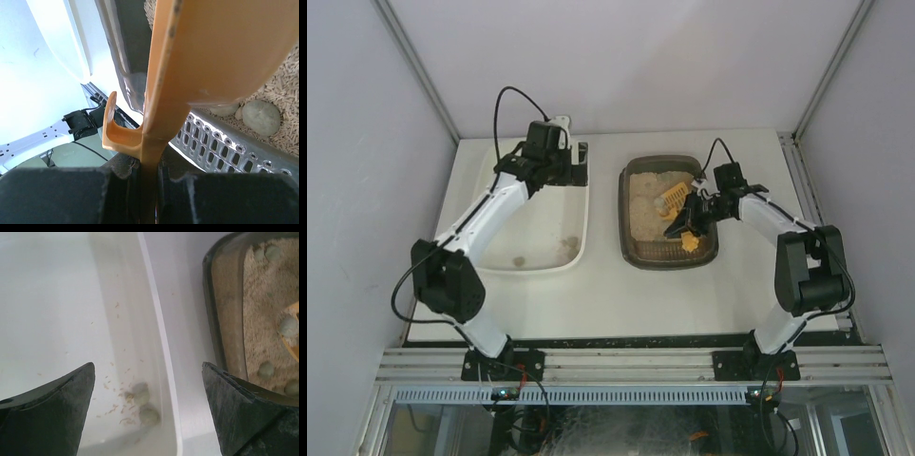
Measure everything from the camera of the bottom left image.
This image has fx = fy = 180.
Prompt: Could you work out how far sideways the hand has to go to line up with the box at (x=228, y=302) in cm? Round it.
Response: About 12 centimeters right, I think.

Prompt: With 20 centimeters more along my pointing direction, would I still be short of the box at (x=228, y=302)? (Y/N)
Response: N

